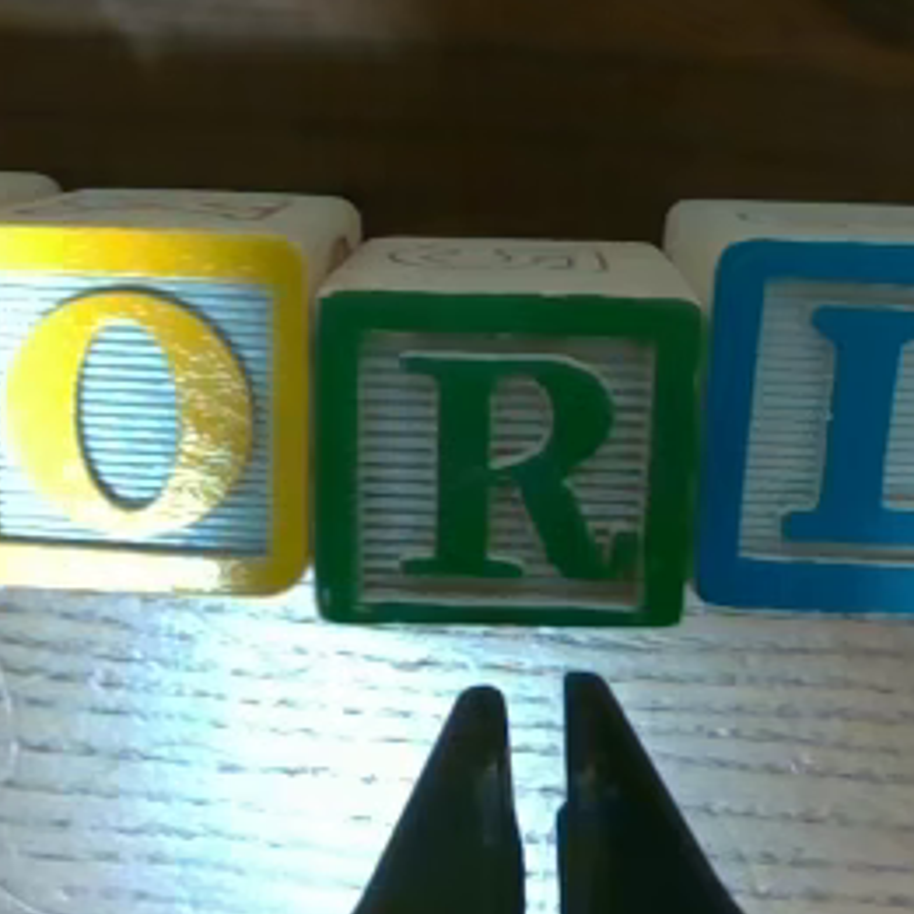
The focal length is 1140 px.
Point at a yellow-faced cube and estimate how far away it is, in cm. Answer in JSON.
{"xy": [117, 299], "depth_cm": 8.7}
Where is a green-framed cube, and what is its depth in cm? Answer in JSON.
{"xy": [506, 348], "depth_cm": 8.7}
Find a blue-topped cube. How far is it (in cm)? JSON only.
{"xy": [905, 344], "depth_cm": 8.6}
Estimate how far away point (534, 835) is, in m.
0.131
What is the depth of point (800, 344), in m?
0.086
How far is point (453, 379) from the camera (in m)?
0.087
